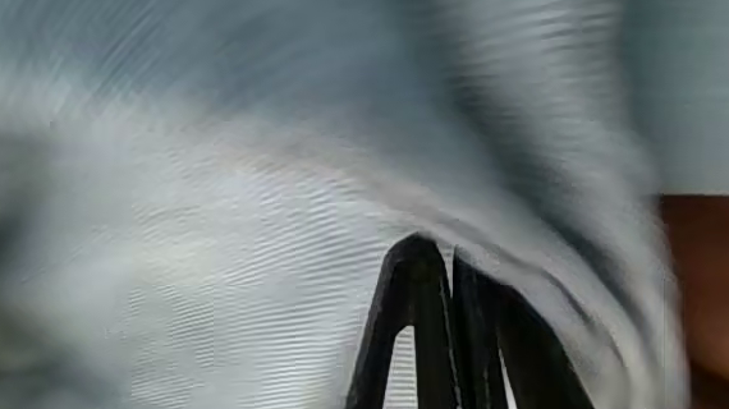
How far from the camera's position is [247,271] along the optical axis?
157mm

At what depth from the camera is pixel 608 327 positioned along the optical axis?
11.5 centimetres

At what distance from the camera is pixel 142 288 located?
18.1 centimetres

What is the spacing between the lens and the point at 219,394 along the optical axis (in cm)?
18.0

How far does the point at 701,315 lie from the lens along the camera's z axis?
0.121 m

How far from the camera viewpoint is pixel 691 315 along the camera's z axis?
4.77 inches
